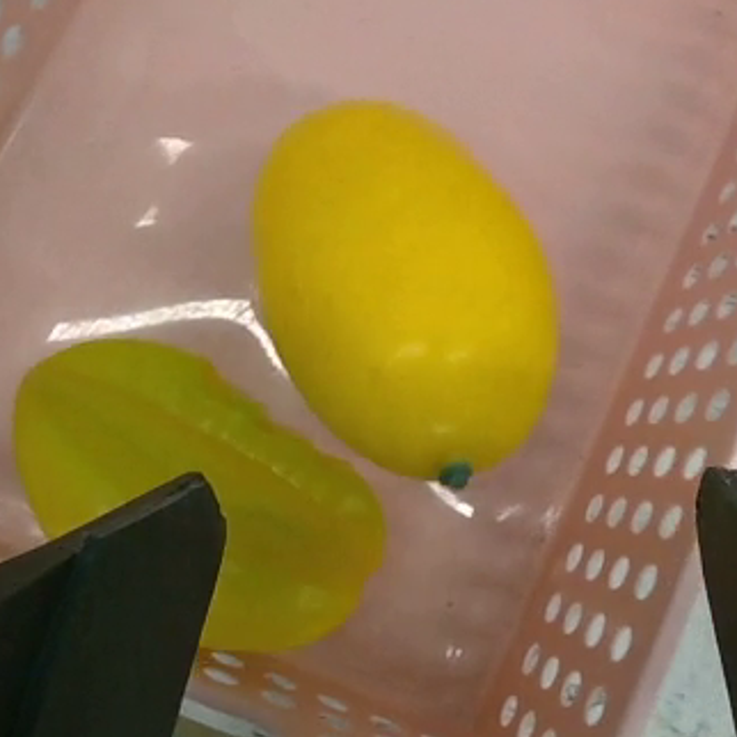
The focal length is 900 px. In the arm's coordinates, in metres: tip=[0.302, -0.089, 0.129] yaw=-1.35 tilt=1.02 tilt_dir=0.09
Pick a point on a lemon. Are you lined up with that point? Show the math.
Lemon: at (408, 303)
Going straight down, the gripper lands at: (390, 493)
Error right in the image ≈ -0.003 m
Error up in the image ≈ 0.040 m
Image right, in the arm's axes = (cos(yaw), sin(yaw)) = (cos(-1.35), sin(-1.35)) = (0.219, -0.976)
Image up, in the arm's axes = (-sin(yaw), cos(yaw)) = (0.976, 0.219)
Move = error right × image right + error up × image up = -0.003 × (0.219, -0.976) + 0.040 × (0.976, 0.219) = (0.038, 0.012) m
New position = tip + move = (0.302, -0.089) + (0.038, 0.012) = (0.340, -0.077) m
Length of the move = √(0.038² + 0.012²) = 0.040 m
Lined up (within 0.02 m)? 0.040 ≥ 0.02, so no
